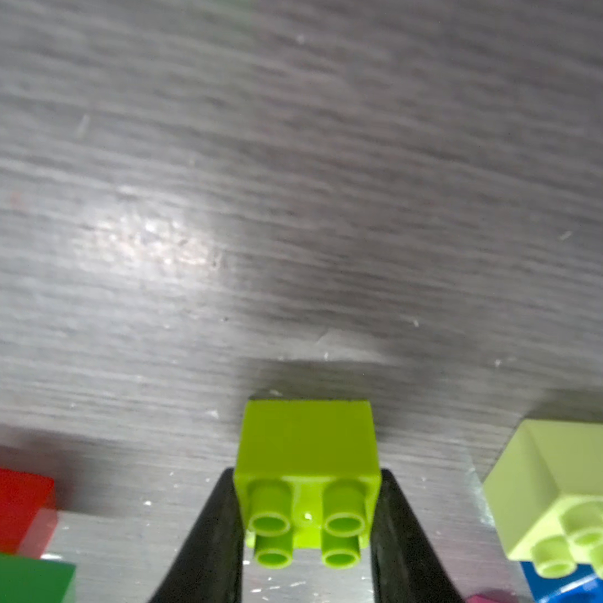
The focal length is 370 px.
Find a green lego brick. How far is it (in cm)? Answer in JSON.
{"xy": [584, 495], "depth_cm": 8.5}
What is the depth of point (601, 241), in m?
0.070
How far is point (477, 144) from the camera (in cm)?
6.1
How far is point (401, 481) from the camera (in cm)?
11.5
